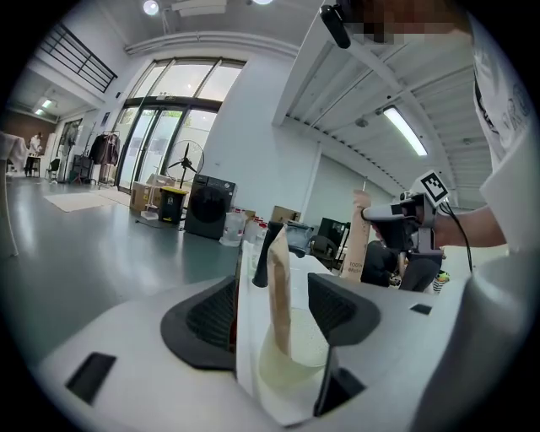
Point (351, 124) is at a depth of 1.9 metres.
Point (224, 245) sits 1.6 metres from the camera.
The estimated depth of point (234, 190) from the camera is 1.7 metres.
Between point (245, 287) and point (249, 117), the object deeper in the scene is point (249, 117).
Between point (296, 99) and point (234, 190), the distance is 1.9 metres.
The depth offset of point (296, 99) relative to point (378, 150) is -0.4 metres.
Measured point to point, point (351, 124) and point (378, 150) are 1.0 metres apart.
